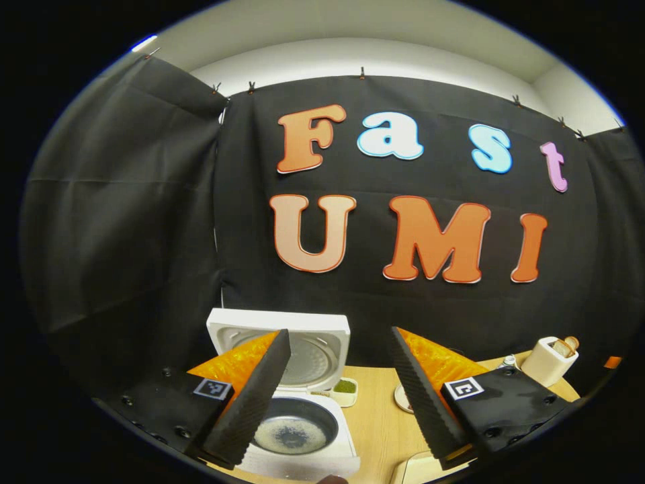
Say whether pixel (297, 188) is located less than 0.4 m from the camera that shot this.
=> No
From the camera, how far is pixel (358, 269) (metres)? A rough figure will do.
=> 0.75 m
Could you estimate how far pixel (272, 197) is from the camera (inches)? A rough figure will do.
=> 33 in
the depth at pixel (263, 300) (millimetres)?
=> 893 mm
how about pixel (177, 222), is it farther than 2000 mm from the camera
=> No
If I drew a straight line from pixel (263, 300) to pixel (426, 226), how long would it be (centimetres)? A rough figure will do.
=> 74 cm
